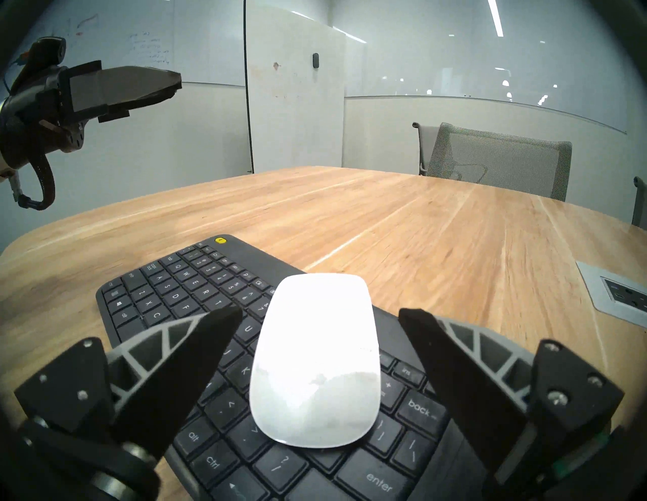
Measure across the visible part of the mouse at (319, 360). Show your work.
Real size ≈ 5.6 cm
Edge pixels: (253, 360), (379, 360)
Size in pixels = 379 − 253 = 126 px
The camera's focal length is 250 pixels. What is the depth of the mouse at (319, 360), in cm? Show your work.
Depth = focal length × real size ÷ size in pixels = 250 × 5.6 ÷ 126 = 11.1 cm
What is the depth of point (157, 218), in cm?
38.7
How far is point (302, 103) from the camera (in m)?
2.160
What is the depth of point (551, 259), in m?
0.267
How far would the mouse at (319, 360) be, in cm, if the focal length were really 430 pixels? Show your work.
Depth = focal length × real size ÷ size in pixels = 430 × 5.6 ÷ 126 = 19.1 cm
